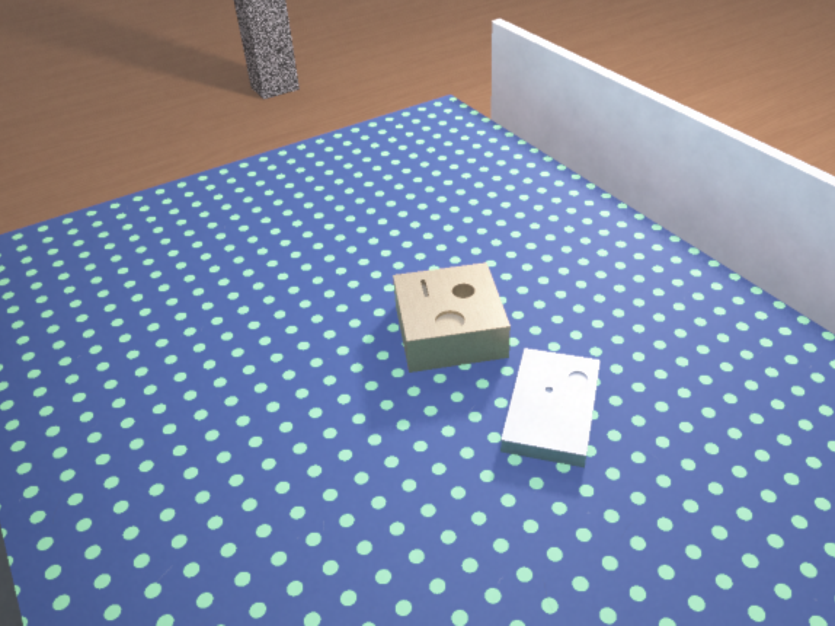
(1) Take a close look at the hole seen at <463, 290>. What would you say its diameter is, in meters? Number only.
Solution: 0.030
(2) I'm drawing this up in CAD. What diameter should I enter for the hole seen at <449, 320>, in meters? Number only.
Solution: 0.037
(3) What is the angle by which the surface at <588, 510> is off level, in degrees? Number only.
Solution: 0
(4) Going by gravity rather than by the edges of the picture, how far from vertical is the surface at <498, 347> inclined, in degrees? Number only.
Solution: 0
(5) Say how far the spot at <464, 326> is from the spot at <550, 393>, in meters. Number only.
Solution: 0.131
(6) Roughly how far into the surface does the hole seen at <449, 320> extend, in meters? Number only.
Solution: 0.006
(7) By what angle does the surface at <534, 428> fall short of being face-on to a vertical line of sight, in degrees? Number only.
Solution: 0
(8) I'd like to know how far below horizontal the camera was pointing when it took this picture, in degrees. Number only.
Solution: 41
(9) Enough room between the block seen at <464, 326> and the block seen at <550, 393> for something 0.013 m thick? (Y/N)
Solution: Y.
